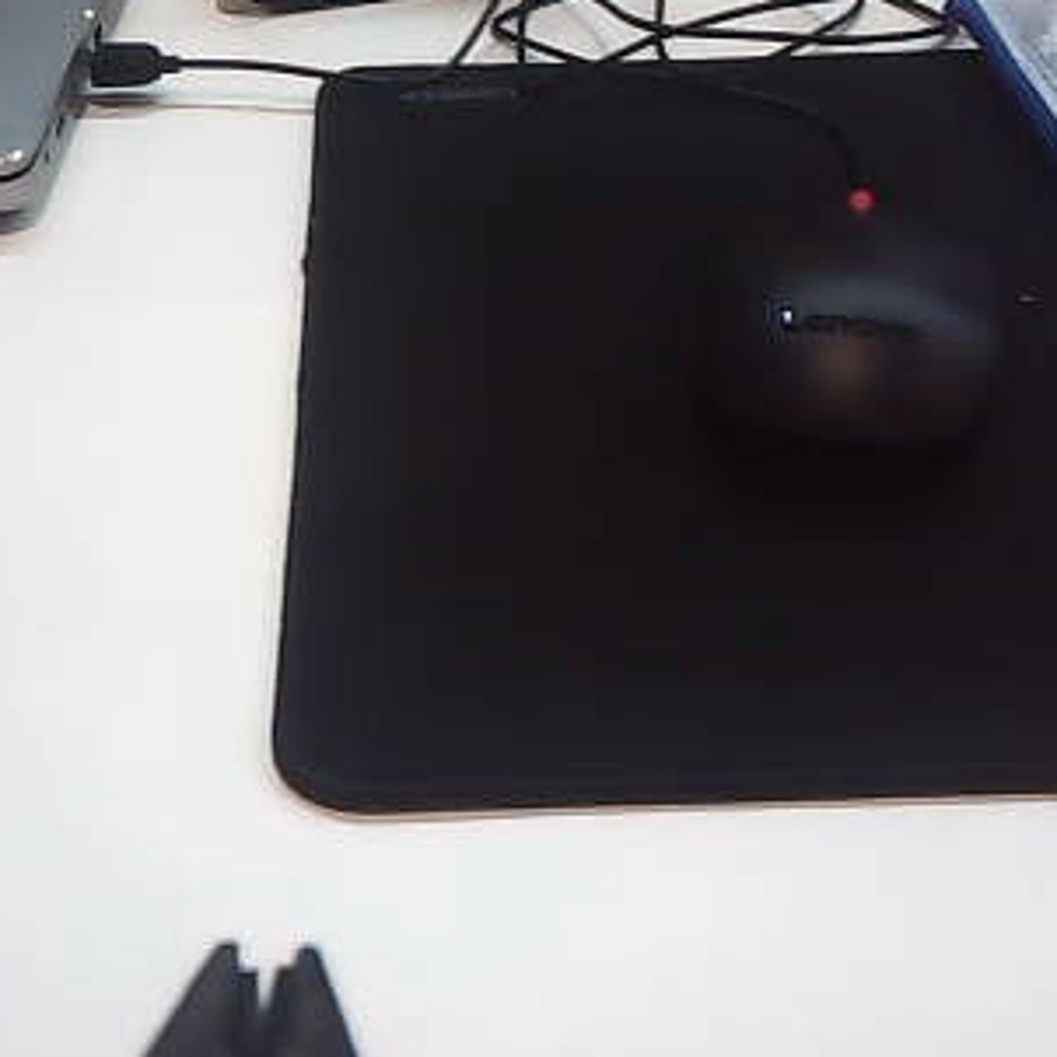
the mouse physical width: 0.059 m.
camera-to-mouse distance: 0.318 m.
